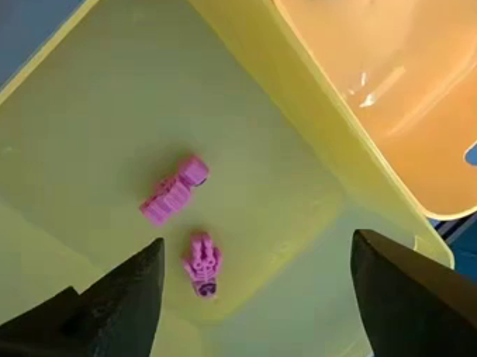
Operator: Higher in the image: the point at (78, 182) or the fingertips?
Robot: The point at (78, 182) is higher in the image.
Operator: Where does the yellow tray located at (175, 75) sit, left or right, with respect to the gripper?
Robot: Going by the photo, left.
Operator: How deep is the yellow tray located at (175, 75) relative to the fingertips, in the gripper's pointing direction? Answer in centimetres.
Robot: It's 9.4 centimetres.
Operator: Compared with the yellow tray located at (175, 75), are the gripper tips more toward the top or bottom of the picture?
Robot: The gripper tips are closer to the bottom edge than the yellow tray located at (175, 75).
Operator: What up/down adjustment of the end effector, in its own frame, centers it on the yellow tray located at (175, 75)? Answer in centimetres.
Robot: Go 2.9 centimetres up.
